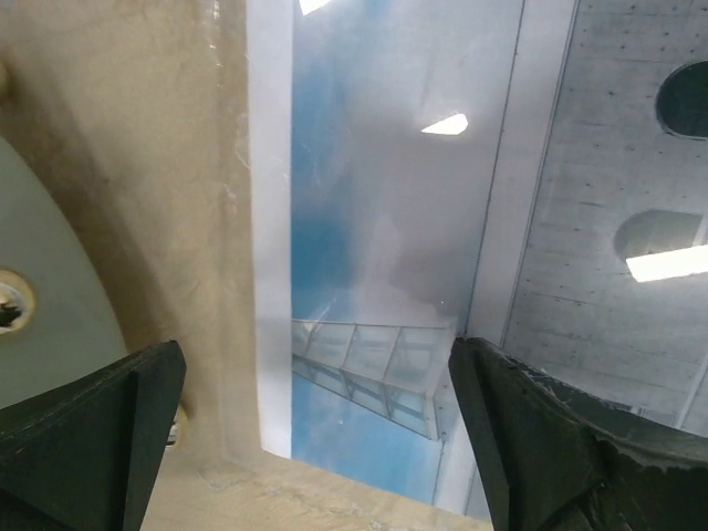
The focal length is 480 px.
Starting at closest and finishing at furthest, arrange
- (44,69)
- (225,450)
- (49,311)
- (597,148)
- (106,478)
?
(106,478) < (597,148) < (49,311) < (44,69) < (225,450)

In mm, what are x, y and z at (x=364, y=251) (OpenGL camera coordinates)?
(3, 4, -156)

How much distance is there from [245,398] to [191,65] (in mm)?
128

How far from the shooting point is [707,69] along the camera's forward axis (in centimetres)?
11.1

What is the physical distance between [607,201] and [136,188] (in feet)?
0.517

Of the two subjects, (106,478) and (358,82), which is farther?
(358,82)

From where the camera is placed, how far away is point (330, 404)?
183mm

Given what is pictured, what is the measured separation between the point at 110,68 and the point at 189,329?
0.101 meters

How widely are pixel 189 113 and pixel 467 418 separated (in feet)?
0.440

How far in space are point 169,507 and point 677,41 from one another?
279 millimetres

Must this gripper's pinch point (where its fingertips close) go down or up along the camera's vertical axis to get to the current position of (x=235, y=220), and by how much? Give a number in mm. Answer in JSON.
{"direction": "up", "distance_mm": 42}

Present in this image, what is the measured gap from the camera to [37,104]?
17.7 centimetres

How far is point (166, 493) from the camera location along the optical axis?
9.38 inches

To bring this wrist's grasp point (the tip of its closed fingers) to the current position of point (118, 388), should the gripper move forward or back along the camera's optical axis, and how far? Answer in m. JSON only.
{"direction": "back", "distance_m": 0.042}

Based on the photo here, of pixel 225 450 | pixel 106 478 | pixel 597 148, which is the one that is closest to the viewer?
pixel 106 478

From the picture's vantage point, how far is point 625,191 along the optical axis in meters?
0.126

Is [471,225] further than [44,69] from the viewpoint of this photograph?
No

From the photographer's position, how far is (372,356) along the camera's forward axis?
0.169m

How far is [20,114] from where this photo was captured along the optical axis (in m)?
0.181

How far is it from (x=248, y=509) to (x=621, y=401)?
17.0 centimetres

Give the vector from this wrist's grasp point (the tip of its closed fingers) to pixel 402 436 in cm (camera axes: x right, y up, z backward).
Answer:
(2.8, -3.8, -3.0)

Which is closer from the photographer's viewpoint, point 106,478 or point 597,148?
point 106,478

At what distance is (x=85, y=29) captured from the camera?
0.523 ft

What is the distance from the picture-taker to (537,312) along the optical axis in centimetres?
14.5

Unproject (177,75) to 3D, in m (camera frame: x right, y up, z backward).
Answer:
(-0.058, 0.062, -0.155)

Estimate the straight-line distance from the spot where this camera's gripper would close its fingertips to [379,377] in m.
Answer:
0.033

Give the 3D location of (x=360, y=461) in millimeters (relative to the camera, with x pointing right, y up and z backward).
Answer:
(2, -78, -188)
